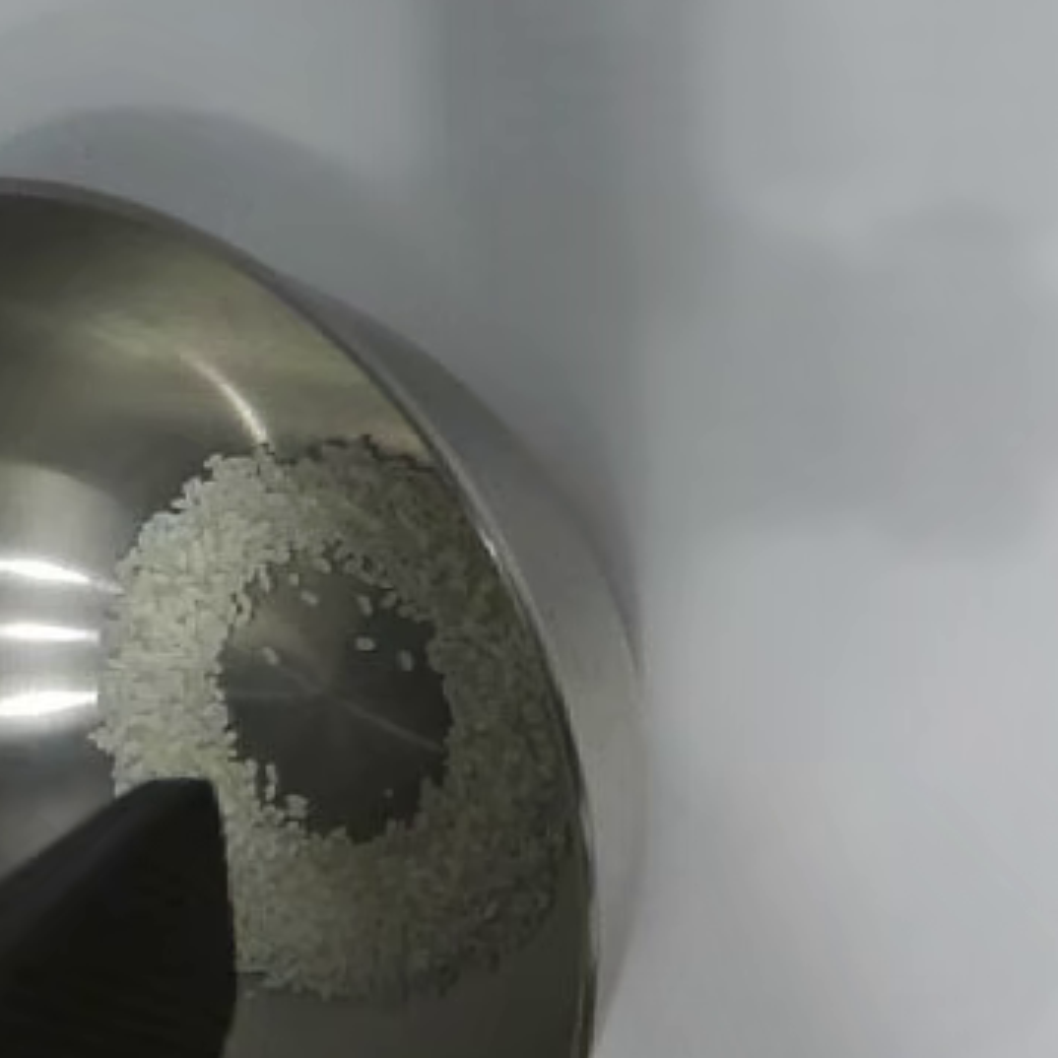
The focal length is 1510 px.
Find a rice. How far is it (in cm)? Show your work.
Pixel: (388, 917)
Edge pixels: (197, 477), (466, 973)
Size in the image = sqrt((466 - 197)**2 + (973 - 477)**2) = 564 px
Real size ~ 12.3 cm
Depth = focal length * real size / size in the image = 1510 * 12.3 / 564 = 32.9 cm
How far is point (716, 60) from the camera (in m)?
0.310
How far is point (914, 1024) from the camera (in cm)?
30.6
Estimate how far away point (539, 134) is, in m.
0.322
